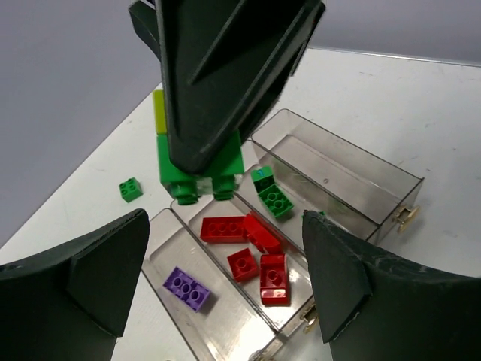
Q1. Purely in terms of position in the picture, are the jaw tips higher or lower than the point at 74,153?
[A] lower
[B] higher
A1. A

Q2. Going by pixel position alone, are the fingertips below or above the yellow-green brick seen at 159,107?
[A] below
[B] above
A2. A

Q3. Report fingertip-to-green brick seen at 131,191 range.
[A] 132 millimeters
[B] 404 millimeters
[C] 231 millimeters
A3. B

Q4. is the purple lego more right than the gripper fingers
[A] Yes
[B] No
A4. B

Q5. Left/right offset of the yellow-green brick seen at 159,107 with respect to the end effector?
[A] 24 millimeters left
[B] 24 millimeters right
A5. A

